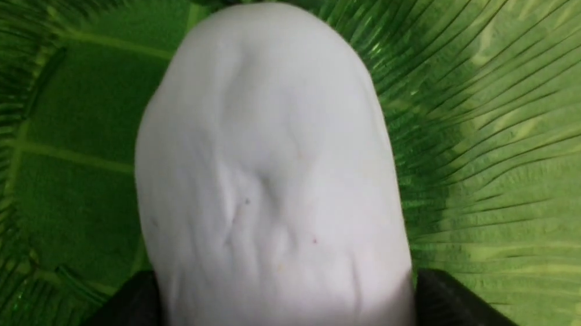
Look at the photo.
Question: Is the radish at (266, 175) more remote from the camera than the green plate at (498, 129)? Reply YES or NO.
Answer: NO

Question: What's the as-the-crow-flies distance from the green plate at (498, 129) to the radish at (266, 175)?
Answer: around 9.6 cm

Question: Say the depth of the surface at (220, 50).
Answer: around 10.4 cm

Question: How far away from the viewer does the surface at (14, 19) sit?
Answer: around 17.3 cm

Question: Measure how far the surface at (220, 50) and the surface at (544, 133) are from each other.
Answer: around 9.9 cm

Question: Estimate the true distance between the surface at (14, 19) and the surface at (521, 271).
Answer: around 17.7 cm

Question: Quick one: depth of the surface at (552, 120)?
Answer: around 15.1 cm

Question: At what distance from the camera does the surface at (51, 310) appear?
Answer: around 17.1 cm

